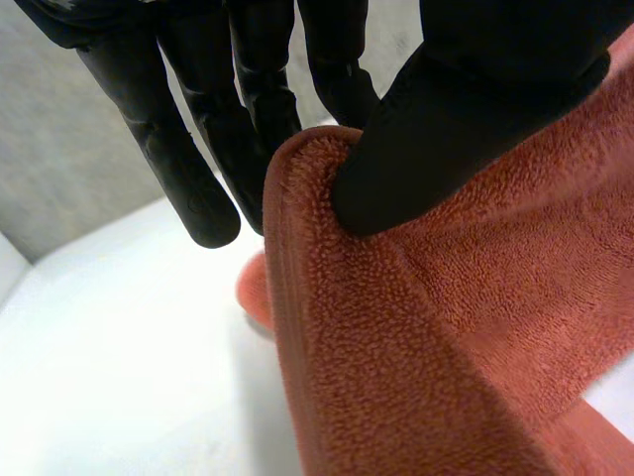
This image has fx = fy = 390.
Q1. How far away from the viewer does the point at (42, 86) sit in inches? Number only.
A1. 23

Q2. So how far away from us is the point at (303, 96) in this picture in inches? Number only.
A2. 28

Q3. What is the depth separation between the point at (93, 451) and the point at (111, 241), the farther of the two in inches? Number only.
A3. 14

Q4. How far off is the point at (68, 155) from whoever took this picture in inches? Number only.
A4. 25

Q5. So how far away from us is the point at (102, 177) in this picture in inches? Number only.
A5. 26

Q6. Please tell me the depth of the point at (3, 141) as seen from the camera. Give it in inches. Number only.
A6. 24

